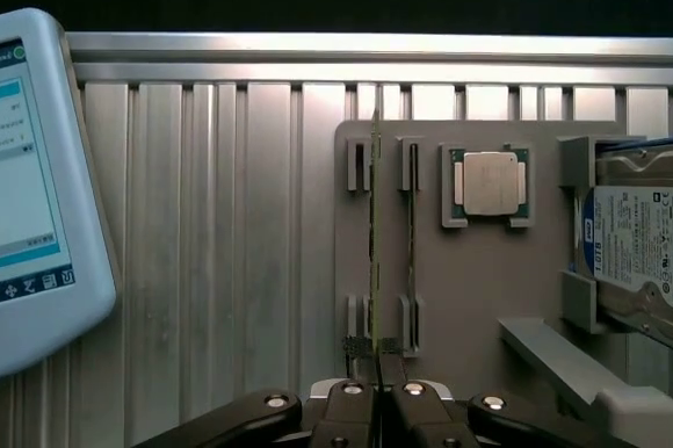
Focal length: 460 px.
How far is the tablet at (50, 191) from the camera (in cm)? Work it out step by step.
Physical size ≈ 21.9 cm
Opposite edges: (50, 15), (50, 353)
Size in pixels = 353 - 15 = 338 px
Depth = focal length * physical size / size in pixels = 460 * 21.9 / 338 = 29.8 cm
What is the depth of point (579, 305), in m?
0.299
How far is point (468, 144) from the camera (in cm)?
32.4
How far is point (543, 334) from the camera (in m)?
0.296
